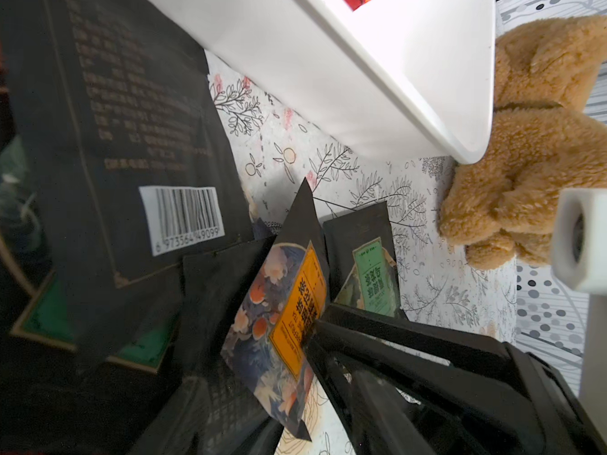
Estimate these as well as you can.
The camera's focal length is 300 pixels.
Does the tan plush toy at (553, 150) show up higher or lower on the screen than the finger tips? The tan plush toy at (553, 150) is higher in the picture.
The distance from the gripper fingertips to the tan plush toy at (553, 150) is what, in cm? Looks like 31.1 cm.
